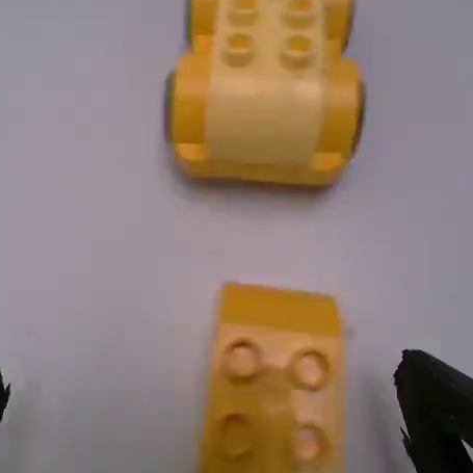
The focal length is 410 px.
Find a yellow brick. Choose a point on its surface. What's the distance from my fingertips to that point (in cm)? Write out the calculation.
Where the fingertips would meet: pixel (202, 374), depth ≈ 9.5 cm
Yellow brick: pixel (274, 391), depth ≈ 9.3 cm
Forward = object depth - fingertip depth = 9.3 - 9.5 = -0.2 cm
Right of the fingertips ≈ 1.7 cm
Down from the fingertips ≈ 0.3 cm
Distance = √(forward² + right² + down²) = √((-0.2)² + 1.7² + 0.3²) = 1.7 cm
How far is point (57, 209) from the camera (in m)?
0.14
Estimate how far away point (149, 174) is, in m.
0.15
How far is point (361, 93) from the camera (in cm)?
12.0
